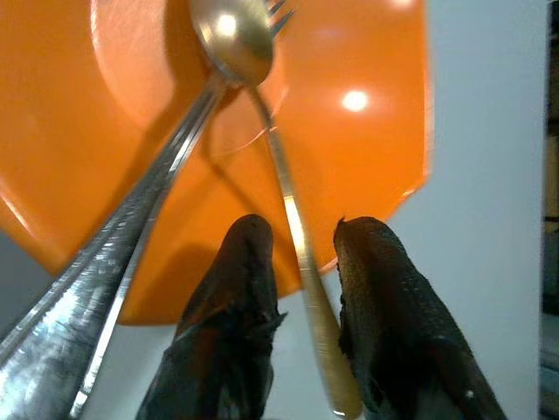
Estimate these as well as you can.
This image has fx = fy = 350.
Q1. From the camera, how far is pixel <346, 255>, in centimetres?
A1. The depth is 8.5 centimetres.

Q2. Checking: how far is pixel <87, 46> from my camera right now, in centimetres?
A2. 11.2 centimetres, roughly.

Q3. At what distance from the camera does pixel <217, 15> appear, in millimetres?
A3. The depth is 122 millimetres.

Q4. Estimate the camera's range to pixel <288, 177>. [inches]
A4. 5.2 inches, roughly.

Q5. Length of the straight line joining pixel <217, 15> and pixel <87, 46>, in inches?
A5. That's roughly 1.7 inches.

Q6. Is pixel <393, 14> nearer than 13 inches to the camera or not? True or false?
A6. true

